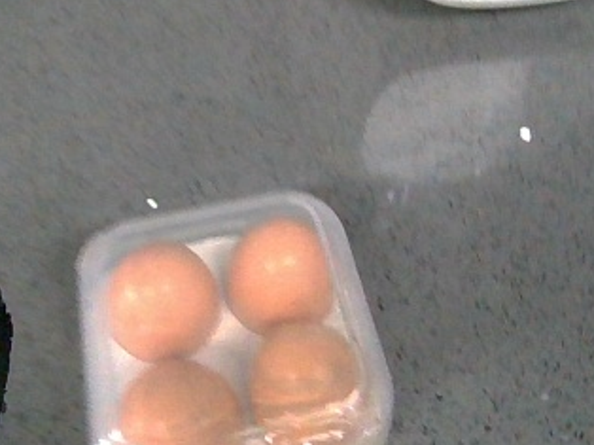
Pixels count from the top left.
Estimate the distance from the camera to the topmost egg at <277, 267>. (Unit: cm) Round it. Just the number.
27
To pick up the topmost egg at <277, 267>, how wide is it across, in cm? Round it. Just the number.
4
